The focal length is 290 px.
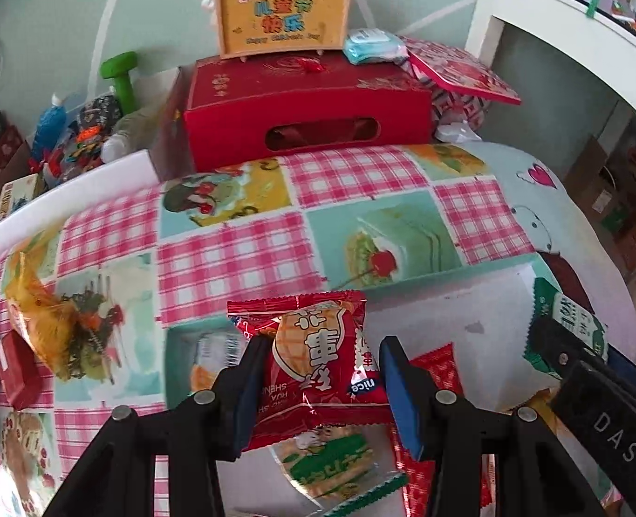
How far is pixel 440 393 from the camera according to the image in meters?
0.07

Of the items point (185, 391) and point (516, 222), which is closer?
point (185, 391)

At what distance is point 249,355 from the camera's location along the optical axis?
97 mm

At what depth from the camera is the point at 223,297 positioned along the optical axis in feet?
0.65

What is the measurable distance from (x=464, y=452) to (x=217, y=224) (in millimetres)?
221

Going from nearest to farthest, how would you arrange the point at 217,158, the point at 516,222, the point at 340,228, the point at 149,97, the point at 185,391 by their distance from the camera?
the point at 185,391 → the point at 340,228 → the point at 516,222 → the point at 217,158 → the point at 149,97

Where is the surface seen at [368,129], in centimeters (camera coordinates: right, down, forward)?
(6.7, -17.3, 35.2)

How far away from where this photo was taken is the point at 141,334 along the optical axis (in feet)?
0.59

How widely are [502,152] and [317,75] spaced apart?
0.905 feet

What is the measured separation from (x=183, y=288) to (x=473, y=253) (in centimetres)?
24.0

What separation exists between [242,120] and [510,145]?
0.95 m

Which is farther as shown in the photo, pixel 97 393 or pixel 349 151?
pixel 349 151

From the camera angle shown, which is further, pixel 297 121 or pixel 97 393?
pixel 297 121

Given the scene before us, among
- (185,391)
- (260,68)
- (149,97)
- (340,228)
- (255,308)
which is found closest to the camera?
(255,308)

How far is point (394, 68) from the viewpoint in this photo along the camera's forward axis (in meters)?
0.38

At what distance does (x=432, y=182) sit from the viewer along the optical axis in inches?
9.90

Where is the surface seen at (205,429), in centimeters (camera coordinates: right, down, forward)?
(-3.0, 4.5, 6.2)

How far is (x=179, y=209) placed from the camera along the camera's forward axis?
229 millimetres

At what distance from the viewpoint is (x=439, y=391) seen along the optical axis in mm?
76

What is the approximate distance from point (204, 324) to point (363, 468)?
0.408 ft

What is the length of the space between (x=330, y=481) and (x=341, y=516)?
0.03 m

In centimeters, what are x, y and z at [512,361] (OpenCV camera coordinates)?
(14.7, 7.6, 16.9)

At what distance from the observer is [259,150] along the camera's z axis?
32.7 centimetres
